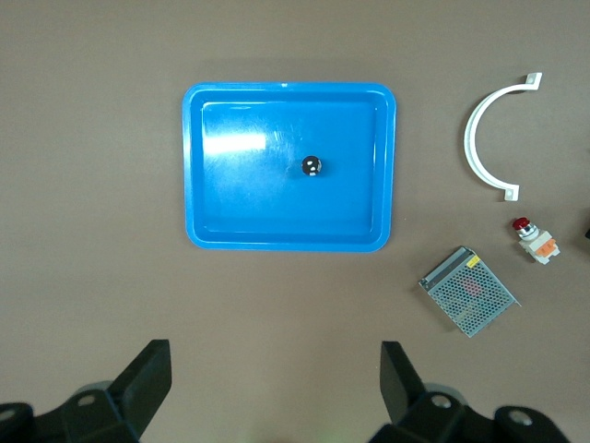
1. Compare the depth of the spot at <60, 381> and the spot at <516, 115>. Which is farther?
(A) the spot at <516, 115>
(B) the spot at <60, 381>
B
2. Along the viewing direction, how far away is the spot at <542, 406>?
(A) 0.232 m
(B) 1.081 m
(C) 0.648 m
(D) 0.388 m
C
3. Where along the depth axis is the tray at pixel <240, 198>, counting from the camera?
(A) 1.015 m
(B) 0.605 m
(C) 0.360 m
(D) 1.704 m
B
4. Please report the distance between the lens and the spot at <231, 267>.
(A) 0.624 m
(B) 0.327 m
A
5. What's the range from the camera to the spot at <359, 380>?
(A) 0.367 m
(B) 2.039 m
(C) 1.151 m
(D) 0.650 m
D
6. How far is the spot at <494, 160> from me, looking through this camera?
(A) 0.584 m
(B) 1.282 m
A
